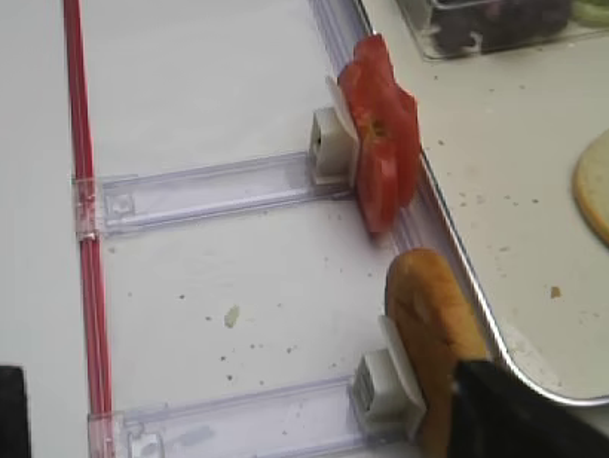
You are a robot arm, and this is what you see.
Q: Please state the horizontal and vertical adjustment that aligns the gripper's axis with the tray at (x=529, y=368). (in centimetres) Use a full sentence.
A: To center the tray at (x=529, y=368) on the tool axis, the gripper moves 14.0 centimeters to the right and 10.9 centimeters down.
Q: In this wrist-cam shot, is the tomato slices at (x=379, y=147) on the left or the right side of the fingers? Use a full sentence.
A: With respect to the fingers, the tomato slices at (x=379, y=147) are located on the right.
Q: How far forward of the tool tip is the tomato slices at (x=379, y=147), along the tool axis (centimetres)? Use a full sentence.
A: Only counting the approach direction, the tomato slices at (x=379, y=147) are forward of the fingertip plane by 24.3 centimeters.
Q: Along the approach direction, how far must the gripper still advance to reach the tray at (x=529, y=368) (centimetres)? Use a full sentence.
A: The approach-axis offset between the TCP and the tray at (x=529, y=368) is 19.5 centimeters.
